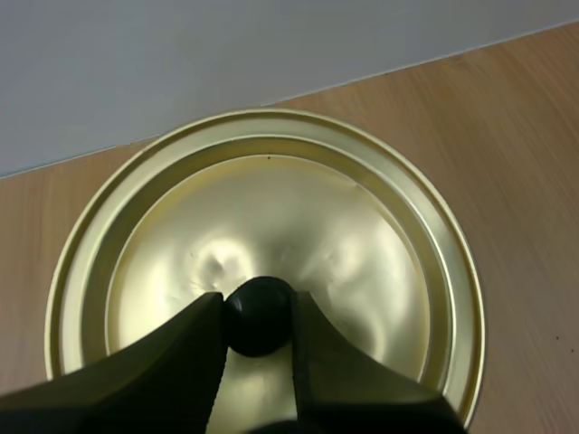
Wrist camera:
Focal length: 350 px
[request] How far does the camera sit from the surface at column 127, row 202? [cm] Leave out the unit.
[reply] 14.8
[request] How far does the camera sit from the lid at column 362, row 254? [cm] Leave out the unit.
[reply] 14.6
[request] How far does the camera sit from the surface at column 561, row 355? [cm] Leave out the unit.
[reply] 22.8
[request] How far does the camera sit from the surface at column 550, row 419? [cm] Leave out the unit.
[reply] 21.6
